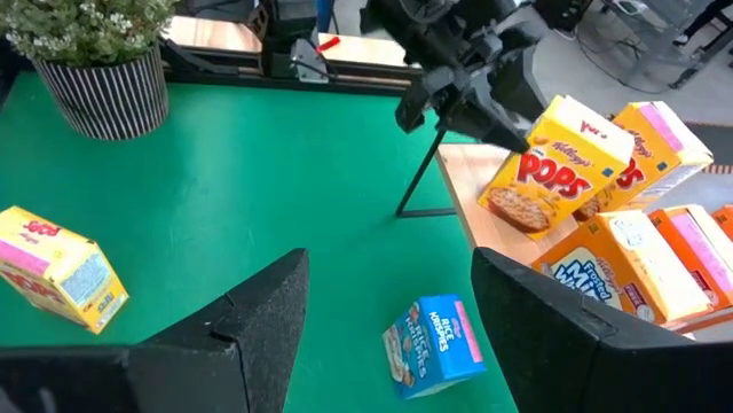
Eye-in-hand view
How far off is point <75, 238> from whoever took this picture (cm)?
About 29.2 centimeters.

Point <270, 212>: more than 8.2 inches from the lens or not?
Yes.

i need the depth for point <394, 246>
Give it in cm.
About 51.0 centimeters.

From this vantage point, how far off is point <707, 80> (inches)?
About 127.3 inches.

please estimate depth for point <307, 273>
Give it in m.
About 0.101 meters.

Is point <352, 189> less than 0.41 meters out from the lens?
No.

